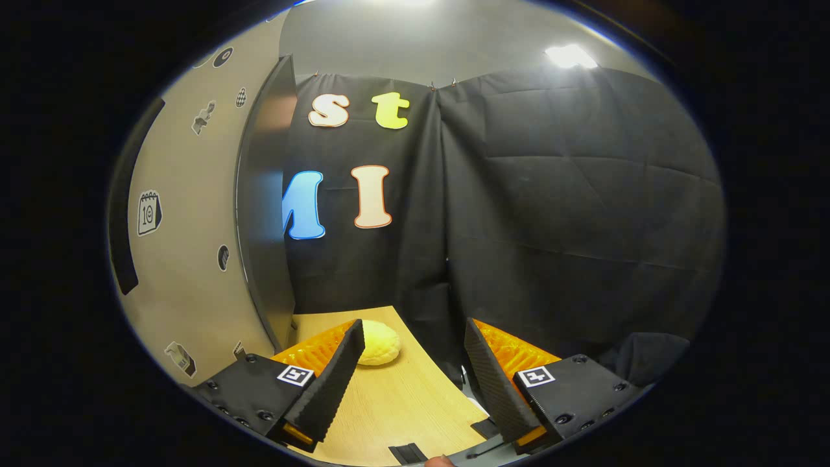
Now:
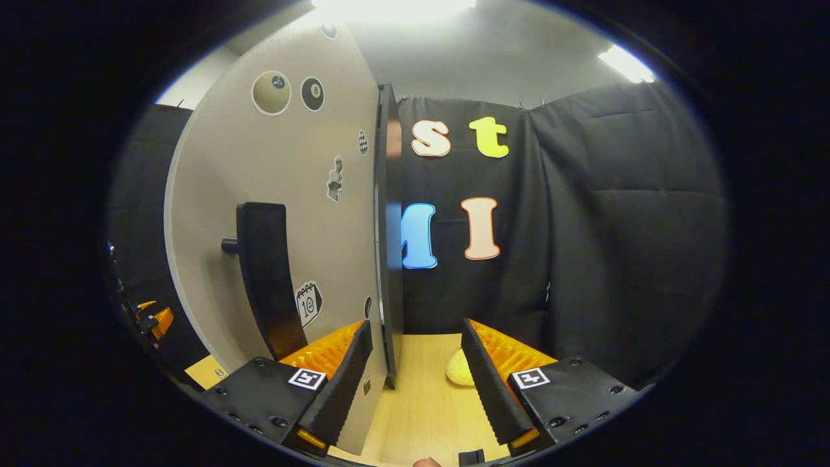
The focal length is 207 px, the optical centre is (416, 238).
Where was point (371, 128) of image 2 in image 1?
[255, 88]
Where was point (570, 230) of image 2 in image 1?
[466, 197]
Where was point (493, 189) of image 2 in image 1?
[386, 158]
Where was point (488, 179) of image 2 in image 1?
[382, 148]
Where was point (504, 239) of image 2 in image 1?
[398, 207]
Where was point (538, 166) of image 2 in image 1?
[437, 137]
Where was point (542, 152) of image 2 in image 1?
[442, 125]
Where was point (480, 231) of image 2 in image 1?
[371, 199]
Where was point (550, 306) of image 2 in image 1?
[452, 277]
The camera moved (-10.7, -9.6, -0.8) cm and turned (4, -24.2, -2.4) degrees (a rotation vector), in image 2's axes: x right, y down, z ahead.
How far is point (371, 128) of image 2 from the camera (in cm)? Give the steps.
In image 1: (255, 88)
Lens distortion: too large to triangulate
Depth ~ 34.1 cm
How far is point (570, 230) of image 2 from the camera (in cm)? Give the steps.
In image 1: (466, 197)
Lens distortion: too large to triangulate
Depth ~ 74.6 cm
